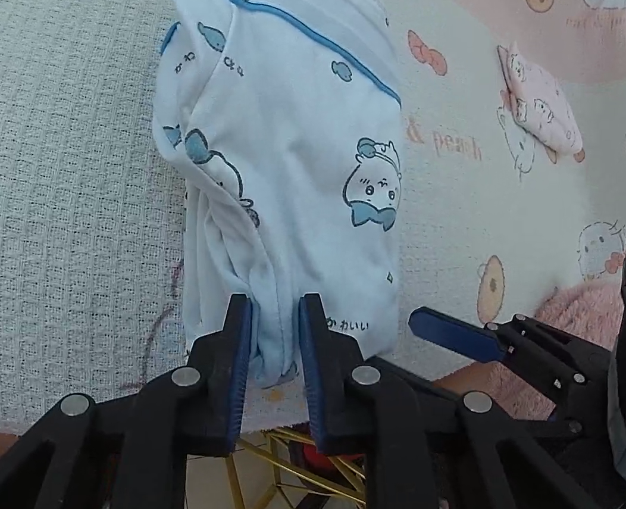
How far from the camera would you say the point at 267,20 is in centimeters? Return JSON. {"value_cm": 12}
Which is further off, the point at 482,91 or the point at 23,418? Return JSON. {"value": "point at 482,91"}
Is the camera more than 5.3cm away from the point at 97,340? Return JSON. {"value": true}
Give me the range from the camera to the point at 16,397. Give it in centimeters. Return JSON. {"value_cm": 10}
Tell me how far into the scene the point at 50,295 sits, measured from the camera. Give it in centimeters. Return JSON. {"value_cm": 12}
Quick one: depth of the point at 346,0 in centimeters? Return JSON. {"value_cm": 14}
